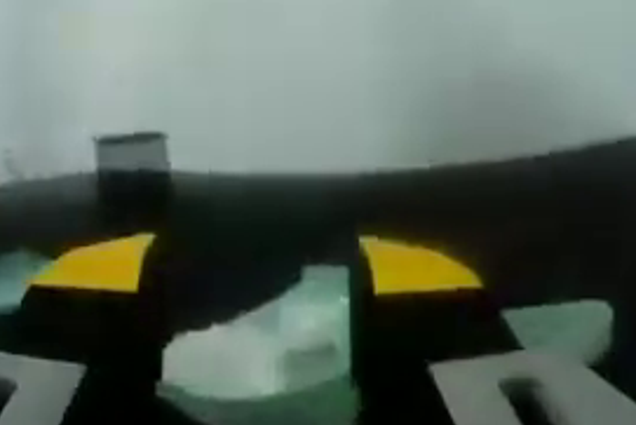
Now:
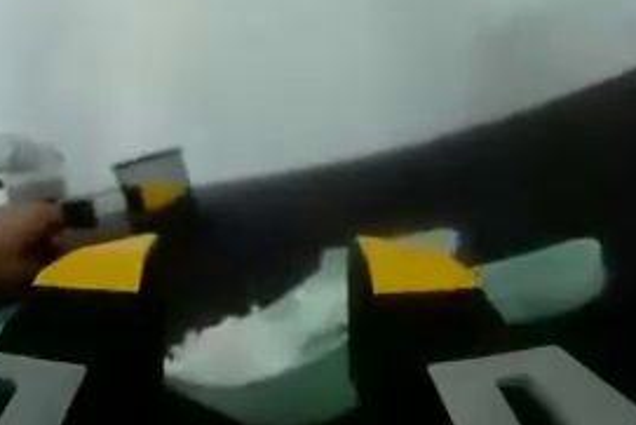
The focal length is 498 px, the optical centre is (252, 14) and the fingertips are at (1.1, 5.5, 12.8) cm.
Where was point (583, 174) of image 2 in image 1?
[577, 232]
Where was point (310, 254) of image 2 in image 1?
[292, 267]
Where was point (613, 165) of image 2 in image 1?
[607, 228]
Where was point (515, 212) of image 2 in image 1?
[508, 257]
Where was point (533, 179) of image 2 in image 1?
[527, 228]
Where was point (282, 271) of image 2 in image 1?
[263, 281]
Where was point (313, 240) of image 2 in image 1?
[295, 252]
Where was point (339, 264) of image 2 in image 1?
[323, 278]
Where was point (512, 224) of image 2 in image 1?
[514, 265]
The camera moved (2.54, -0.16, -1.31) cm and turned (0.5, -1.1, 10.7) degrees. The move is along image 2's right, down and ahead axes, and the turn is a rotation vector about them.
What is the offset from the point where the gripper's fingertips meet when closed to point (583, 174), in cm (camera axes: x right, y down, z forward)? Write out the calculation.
Match in image 1: (577, 232)
Lens distortion: too large to triangulate
Depth ~ 25.9 cm
Right of the camera ~ 21.4 cm
Down from the camera ~ 10.4 cm
Offset = (right, down, depth) - fingertips = (21.4, 10.4, 25.9) - (1.1, 5.5, 12.8) = (20.3, 4.9, 13.1) cm
Between the fingers? no
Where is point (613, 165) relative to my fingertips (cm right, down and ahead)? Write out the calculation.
Match in image 1: (607, 228)
Lens distortion: too large to triangulate
Depth ~ 24.5 cm
Right of the camera ~ 22.9 cm
Down from the camera ~ 9.6 cm
Offset = (right, down, depth) - fingertips = (22.9, 9.6, 24.5) - (1.1, 5.5, 12.8) = (21.8, 4.1, 11.7) cm
Between the fingers? no
